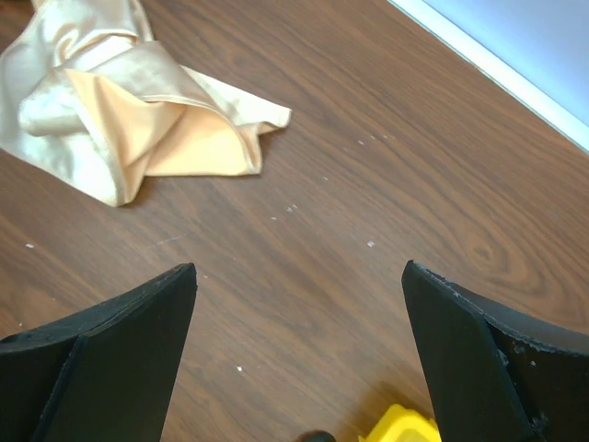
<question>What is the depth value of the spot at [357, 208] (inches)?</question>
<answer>around 15.5 inches</answer>
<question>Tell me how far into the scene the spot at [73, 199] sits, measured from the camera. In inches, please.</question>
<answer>around 16.1 inches</answer>
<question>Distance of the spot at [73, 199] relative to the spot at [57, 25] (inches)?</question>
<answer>around 7.9 inches</answer>
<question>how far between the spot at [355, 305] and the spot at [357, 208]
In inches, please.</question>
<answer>around 4.1 inches</answer>
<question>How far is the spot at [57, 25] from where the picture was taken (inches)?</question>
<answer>around 16.1 inches</answer>
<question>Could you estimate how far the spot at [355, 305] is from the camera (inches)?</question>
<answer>around 15.3 inches</answer>
